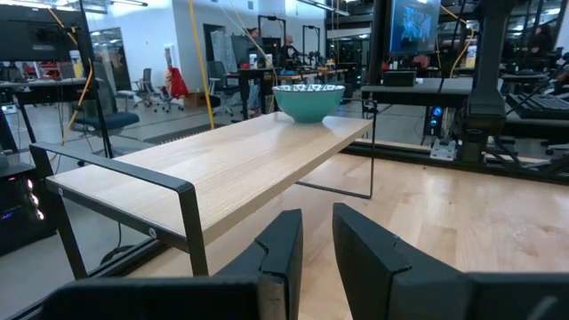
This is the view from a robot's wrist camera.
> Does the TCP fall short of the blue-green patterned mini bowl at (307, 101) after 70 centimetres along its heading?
Nope.
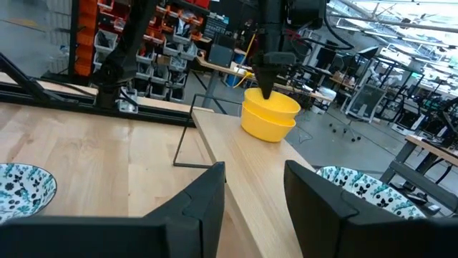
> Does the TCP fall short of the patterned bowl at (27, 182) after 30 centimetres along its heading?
Nope.
